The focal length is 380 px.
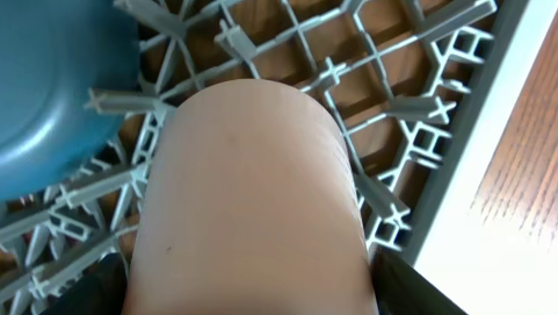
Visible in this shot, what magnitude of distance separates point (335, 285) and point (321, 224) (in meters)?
0.013

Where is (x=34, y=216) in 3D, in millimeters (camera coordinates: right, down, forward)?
(-178, 43, 263)

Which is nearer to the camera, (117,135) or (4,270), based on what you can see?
(117,135)

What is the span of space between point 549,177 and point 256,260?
269 mm

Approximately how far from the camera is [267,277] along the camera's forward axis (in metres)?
0.074

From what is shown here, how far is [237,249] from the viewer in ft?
0.251

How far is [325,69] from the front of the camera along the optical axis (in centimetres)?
24.5

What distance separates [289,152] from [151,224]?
0.127 feet

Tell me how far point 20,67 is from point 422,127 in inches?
9.38

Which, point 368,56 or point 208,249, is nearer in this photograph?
point 208,249

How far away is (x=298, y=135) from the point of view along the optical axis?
0.105 metres

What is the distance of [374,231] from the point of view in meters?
0.260

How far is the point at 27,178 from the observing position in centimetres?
20.2

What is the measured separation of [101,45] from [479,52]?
0.236 metres

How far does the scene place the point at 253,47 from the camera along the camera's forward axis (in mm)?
241

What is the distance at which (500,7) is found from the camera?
24.8 cm

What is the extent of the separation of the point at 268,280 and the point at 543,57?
0.269m

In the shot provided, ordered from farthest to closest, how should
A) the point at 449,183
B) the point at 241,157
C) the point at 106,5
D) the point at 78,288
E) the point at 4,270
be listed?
the point at 4,270 → the point at 449,183 → the point at 106,5 → the point at 241,157 → the point at 78,288

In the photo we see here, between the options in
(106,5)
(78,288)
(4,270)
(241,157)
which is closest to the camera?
(78,288)

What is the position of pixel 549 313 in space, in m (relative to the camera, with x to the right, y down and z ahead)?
(0.189, 0.109, 0.278)

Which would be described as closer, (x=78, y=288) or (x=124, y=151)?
(x=78, y=288)

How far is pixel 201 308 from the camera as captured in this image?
6.9cm

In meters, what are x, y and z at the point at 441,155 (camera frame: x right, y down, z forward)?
(0.108, -0.002, 0.257)
